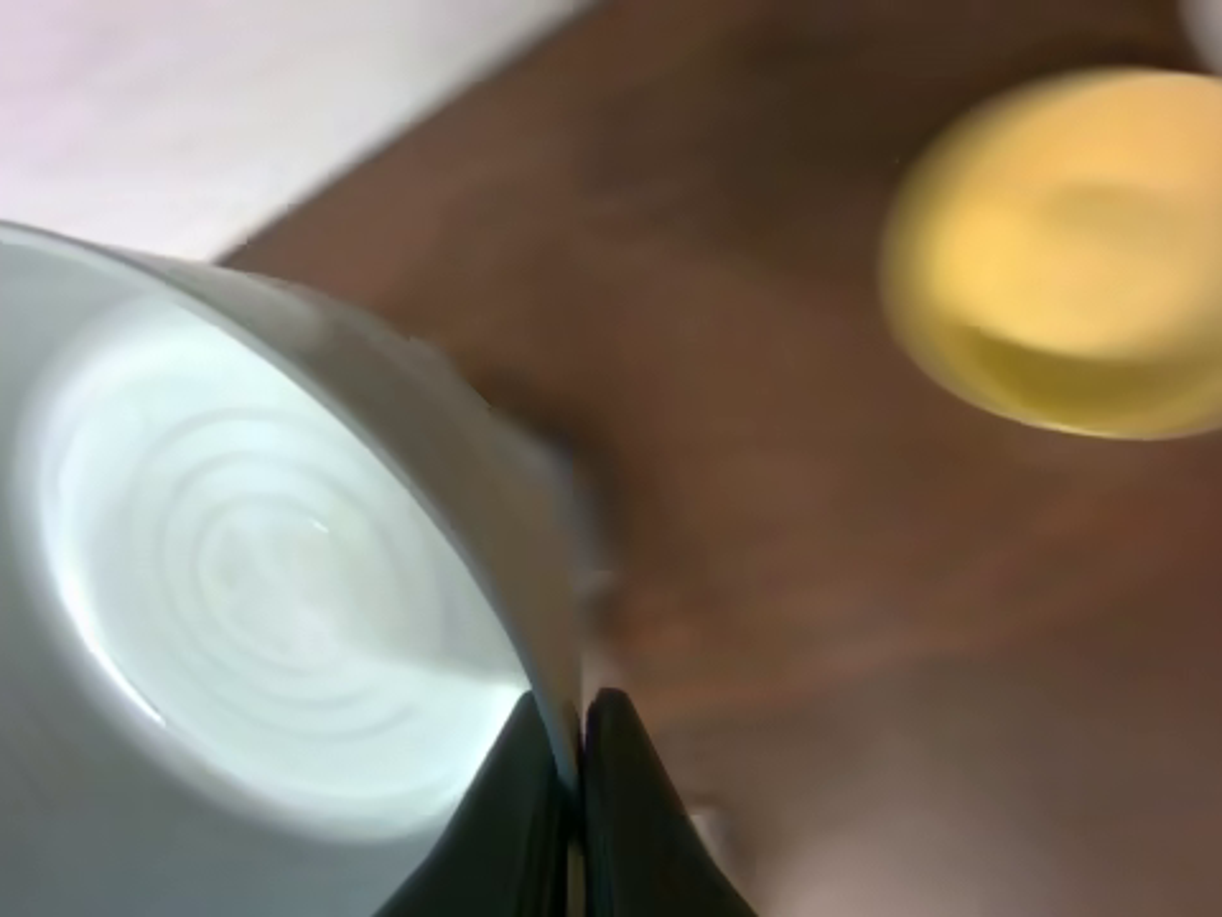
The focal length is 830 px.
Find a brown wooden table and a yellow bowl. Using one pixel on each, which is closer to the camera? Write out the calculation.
Brown wooden table: pixel (780, 510), depth ~ 34.1 cm
Yellow bowl: pixel (1106, 243), depth ~ 29.6 cm
Compare the depths: 29.6 < 34.1
Closer: yellow bowl
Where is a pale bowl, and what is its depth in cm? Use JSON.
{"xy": [194, 587], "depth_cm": 14.0}
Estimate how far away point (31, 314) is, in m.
0.12
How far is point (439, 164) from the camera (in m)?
0.44
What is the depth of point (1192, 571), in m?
0.28
